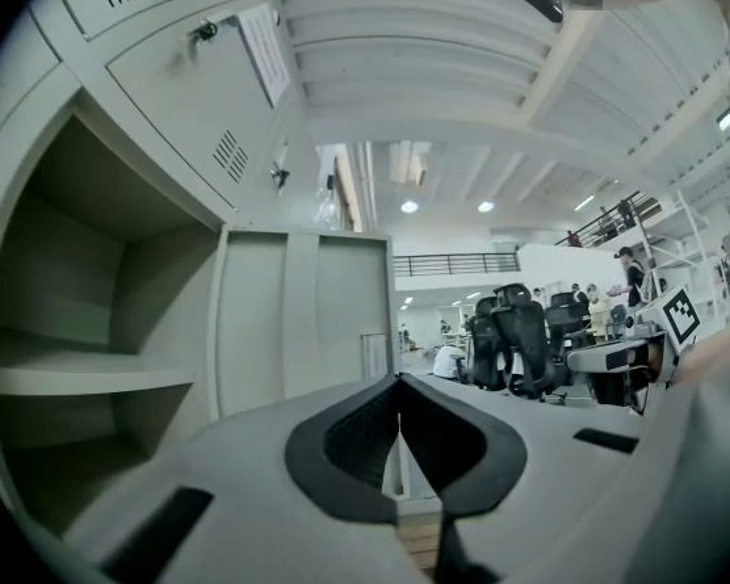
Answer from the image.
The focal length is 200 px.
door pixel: <310, 323>
